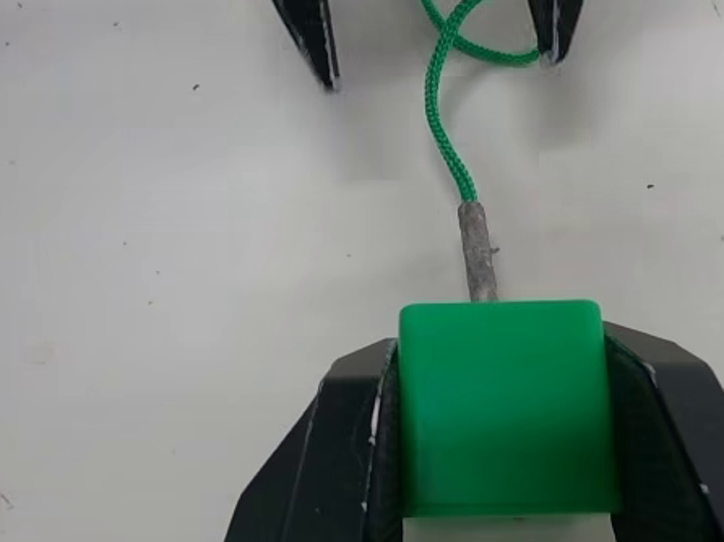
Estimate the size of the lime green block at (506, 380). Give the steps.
Real span ~ 2.7 cm
Edges: (504, 301), (512, 516)
Span in the image = sqrt((512 - 504)**2 + (516 - 301)**2) = 215 px
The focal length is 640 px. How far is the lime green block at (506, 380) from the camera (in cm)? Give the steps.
Depth = focal length * real span / span in the image = 640 * 2.7 / 215 = 8.0 cm
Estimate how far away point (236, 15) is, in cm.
14.2
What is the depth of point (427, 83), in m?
0.133
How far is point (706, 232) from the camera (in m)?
0.120
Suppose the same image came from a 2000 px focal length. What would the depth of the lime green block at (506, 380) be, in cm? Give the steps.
Depth = focal length * real span / span in the image = 2000 * 2.7 / 215 = 25.1 cm
